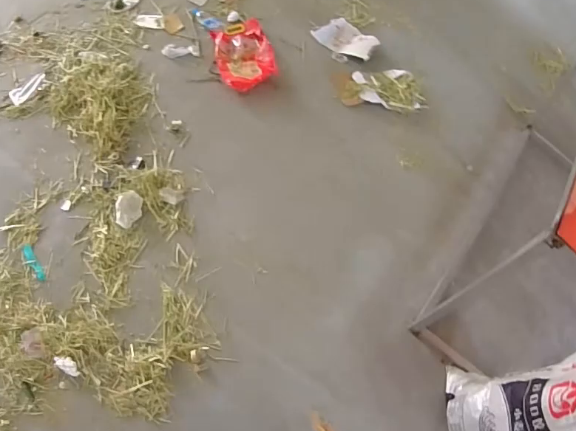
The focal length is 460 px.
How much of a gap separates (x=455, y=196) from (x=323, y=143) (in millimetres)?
576

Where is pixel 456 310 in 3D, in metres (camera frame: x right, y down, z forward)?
(0.603, 0.331, 1.517)

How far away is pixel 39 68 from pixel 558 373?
2332 millimetres

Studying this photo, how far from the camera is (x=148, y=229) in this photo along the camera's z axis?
153.9 centimetres

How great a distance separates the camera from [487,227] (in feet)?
5.63

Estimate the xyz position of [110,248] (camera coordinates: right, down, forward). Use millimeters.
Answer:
(-608, 108, 1477)

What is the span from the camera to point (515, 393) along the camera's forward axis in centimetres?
110.9

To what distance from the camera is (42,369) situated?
4.122ft

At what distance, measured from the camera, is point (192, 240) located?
1.54 meters

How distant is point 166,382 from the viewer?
1308 millimetres

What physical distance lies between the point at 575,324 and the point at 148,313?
5.522ft

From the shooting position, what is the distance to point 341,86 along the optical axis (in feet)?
6.35

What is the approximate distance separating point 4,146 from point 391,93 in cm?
166.4

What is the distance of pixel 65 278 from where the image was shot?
140.6 centimetres

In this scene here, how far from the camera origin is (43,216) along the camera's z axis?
1510mm

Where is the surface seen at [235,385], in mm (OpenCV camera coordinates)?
(-162, 525, 1334)
